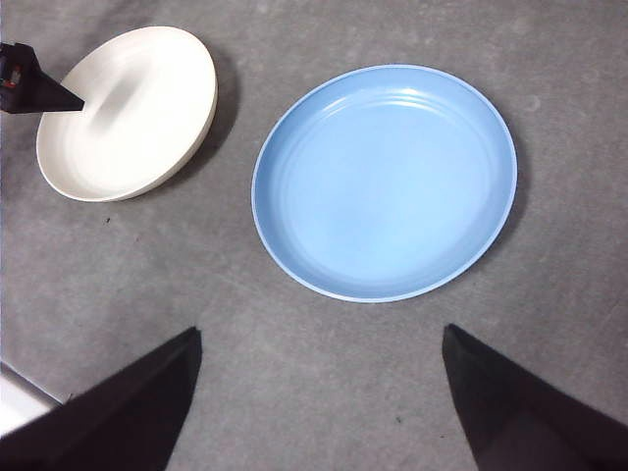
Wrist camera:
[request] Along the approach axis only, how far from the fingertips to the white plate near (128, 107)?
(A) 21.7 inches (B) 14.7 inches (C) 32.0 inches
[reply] B
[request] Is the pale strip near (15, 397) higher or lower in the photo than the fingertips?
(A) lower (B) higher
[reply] A
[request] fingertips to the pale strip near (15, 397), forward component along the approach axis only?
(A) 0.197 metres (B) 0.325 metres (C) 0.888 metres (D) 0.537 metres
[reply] A
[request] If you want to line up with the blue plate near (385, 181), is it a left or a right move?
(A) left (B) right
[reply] B
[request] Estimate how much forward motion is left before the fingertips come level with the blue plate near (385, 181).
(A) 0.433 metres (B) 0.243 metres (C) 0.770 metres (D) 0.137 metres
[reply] B
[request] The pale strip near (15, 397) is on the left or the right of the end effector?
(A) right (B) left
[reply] B
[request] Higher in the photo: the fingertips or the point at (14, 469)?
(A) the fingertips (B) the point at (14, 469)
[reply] A
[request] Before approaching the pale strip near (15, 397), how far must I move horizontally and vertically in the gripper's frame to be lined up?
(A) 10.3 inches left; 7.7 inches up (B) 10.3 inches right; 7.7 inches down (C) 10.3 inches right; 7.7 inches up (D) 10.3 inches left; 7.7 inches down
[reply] D
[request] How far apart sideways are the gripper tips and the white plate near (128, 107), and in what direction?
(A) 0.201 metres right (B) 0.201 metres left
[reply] B
